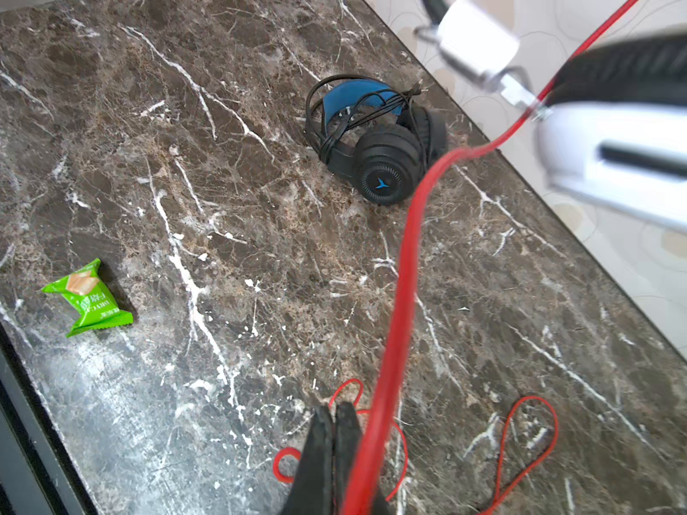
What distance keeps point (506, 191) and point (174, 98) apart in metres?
0.55

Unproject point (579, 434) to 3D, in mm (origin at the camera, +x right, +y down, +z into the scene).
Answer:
(315, 223, 400)

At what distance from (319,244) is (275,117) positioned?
205mm

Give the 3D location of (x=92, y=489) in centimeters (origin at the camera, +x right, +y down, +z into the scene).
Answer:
(-23.2, 20.0, 26.1)

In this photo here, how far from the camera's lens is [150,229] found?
343 mm

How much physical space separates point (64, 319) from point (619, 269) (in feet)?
2.67

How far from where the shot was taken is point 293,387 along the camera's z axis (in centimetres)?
33.0

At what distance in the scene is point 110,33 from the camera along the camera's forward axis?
41.5cm

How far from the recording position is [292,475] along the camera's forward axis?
11.95 inches

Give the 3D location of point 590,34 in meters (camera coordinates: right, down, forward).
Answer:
(0.340, -0.289, 0.406)

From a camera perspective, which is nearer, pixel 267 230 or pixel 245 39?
pixel 267 230

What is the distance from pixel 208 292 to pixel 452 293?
1.072 ft

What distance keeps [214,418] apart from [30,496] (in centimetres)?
15.5

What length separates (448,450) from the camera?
351 mm

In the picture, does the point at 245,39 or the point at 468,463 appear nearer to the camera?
the point at 468,463

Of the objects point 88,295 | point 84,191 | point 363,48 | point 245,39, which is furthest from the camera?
point 363,48

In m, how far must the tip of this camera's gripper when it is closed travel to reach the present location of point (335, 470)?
0.02

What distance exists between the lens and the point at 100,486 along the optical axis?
0.864ft

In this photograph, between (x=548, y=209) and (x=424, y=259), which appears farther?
(x=548, y=209)

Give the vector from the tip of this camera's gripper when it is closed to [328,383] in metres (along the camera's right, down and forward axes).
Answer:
(-0.014, 0.089, 0.245)

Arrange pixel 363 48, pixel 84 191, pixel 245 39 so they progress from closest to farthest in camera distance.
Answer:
pixel 84 191 → pixel 245 39 → pixel 363 48

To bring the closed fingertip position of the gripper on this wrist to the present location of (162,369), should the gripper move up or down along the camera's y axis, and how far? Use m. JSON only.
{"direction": "down", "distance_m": 0.063}

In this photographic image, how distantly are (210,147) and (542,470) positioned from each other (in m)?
0.59

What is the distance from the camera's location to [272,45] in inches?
19.11

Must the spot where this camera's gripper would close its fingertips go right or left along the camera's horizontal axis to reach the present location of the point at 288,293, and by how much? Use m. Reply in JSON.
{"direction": "left", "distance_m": 0.066}

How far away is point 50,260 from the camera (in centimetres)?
30.7

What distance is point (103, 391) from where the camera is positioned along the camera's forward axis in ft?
0.94
